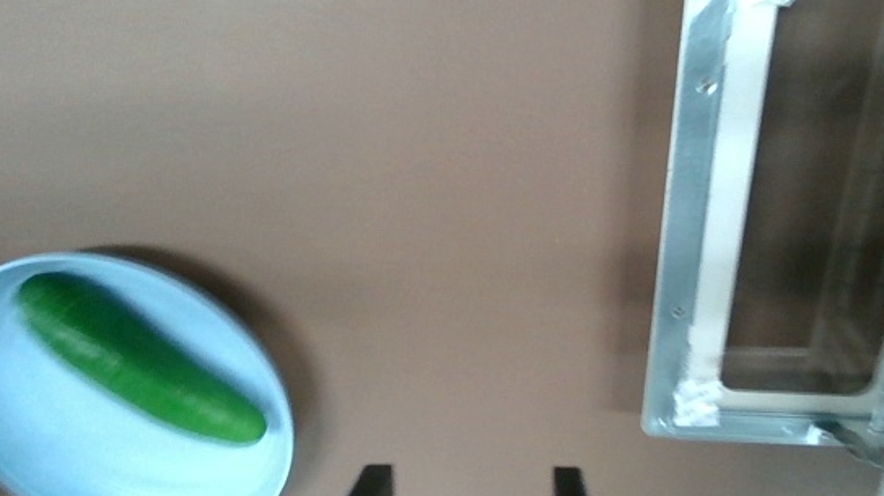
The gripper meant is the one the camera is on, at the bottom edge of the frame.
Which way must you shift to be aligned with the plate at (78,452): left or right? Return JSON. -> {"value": "left"}
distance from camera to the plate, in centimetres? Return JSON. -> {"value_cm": 43.6}
